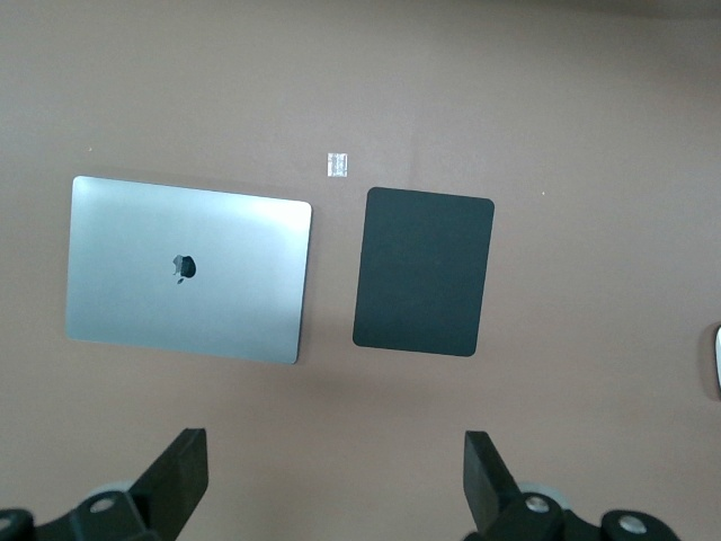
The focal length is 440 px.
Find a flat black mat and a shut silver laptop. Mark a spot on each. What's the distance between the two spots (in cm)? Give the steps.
Flat black mat: pixel (425, 272), depth ≈ 56.6 cm
Shut silver laptop: pixel (189, 269), depth ≈ 56.0 cm
Gap in the image plane ≈ 30.3 cm
Depth gap = 56.6 − 56.0 = 0.6 cm
Straight-line distance = √(gap in the image plane² + depth gap²) = √(30.3² + 0.6²) = 30.3 cm
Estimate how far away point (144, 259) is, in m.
0.56
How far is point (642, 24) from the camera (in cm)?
53.5
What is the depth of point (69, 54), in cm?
54.0
